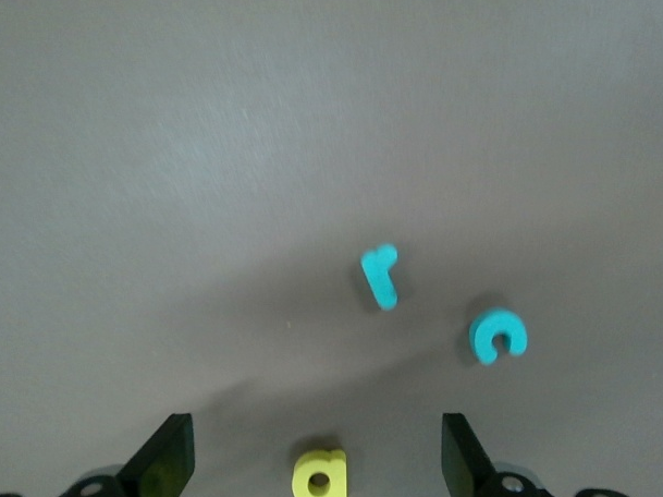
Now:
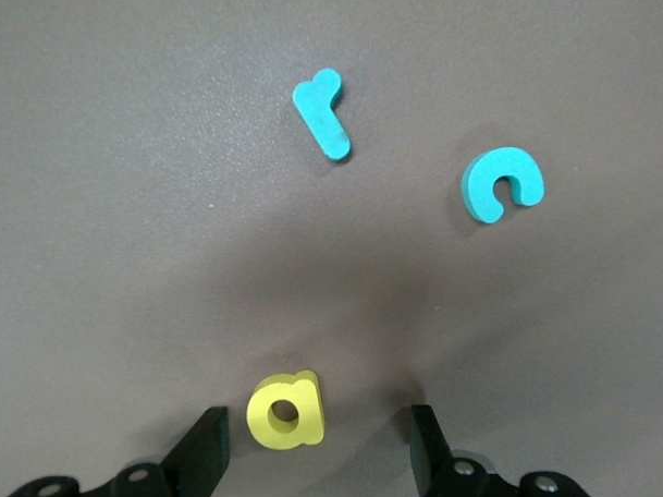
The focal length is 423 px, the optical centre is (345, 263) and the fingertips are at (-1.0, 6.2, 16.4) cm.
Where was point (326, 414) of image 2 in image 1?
[349, 484]
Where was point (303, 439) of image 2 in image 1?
out of view
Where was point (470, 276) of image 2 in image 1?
[467, 395]
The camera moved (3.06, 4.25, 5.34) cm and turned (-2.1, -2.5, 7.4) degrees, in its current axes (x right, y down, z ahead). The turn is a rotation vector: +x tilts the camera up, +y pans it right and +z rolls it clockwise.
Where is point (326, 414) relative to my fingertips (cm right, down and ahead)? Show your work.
In image 1: (349, 484)
Lens distortion: small
Corrected for the turn = (349, 484) rotated by (2.1, 2.5, -7.4) degrees = (394, 462)
Shift in x = 394 − 326 = 68 px
Pixels from centre = 394 − 345 = 49 px
Depth = (focal length × move right − pixels from centre × move ahead) ÷ shift = (423 × 3.06 − 49 × 5.34) ÷ 68 = (1294.38 − 261.66) ÷ 68 = 1032.72 ÷ 68 = 15.2 cm
Right of the camera = (x − centre x) × depth ÷ focal length = (326 − 345) × 15.2 ÷ 423 = -0.7 cm
Down from the camera = (y − centre y) × depth ÷ focal length = (414 − 263) × 15.2 ÷ 423 = 5.4 cm
From the fingertips = (right, down, depth) − fingertips = (-0.7, 5.4, 15.2) − (-1.0, 6.2, 16.4) = (0.3, -0.8, -1.2) cm
Between the fingers? yes
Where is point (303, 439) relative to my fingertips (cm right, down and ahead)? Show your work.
In image 1: out of view, so can't triangulate
Estimated depth ≈ 14.4 cm
Right of the camera = (x − centre x) × depth ÷ focal length = (303 − 345) × 14.4 ÷ 423 = -1.4 cm
Down from the camera = (y − centre y) × depth ÷ focal length = (439 − 263) × 14.4 ÷ 423 = 6.0 cm
From the fingertips = (right, down, depth) − fingertips = (-1.4, 6.0, 14.4) − (-1.0, 6.2, 16.4) = (-0.4, -0.2, -2.0) cm
Between the fingers? yes
